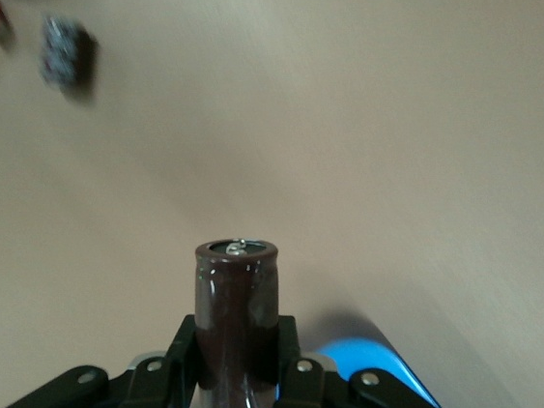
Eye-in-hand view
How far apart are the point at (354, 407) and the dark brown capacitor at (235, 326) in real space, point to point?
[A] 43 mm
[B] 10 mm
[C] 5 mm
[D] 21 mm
[A]
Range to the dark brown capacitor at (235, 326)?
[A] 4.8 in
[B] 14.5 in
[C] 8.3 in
[A]
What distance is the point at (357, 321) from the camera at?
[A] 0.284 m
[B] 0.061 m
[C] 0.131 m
[A]
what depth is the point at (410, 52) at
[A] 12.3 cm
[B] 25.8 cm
[B]
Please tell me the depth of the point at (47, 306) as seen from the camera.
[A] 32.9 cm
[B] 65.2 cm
[A]
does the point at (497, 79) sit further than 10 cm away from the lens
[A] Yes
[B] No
[A]
